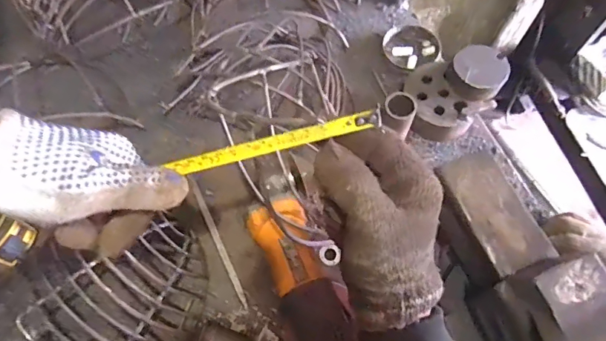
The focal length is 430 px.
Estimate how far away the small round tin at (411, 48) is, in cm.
71.1
